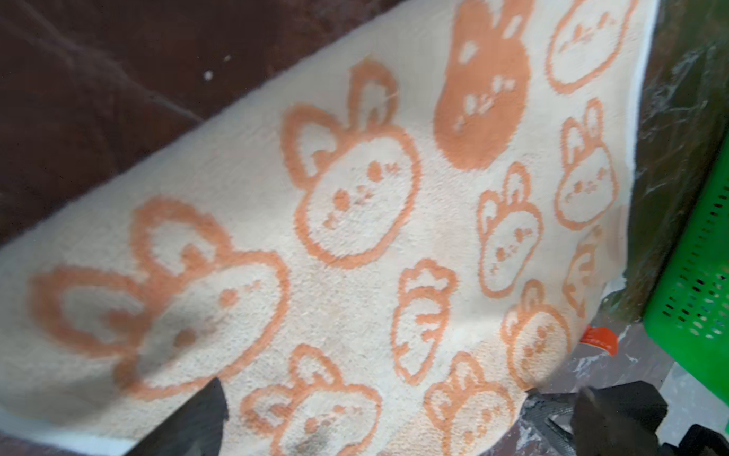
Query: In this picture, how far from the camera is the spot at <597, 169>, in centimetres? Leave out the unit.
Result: 18.1
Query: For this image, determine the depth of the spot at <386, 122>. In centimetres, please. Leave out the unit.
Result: 11.7
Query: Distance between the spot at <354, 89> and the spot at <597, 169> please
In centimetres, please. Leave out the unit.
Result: 14.8
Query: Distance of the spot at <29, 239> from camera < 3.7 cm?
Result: No
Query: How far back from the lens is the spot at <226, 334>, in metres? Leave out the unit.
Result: 0.120
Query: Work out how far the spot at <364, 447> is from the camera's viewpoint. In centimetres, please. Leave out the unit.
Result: 17.3
